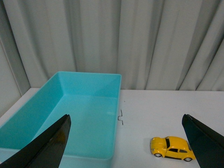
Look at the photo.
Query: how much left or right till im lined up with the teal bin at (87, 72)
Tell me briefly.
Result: Best guess: 3.7 in to the left.
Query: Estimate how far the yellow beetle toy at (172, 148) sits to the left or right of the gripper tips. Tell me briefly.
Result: 5.2 in to the right, more or less.
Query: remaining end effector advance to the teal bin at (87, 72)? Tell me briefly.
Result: Looks like 15.2 in.
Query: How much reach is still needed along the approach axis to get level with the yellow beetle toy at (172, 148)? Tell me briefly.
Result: Looks like 5.1 in.
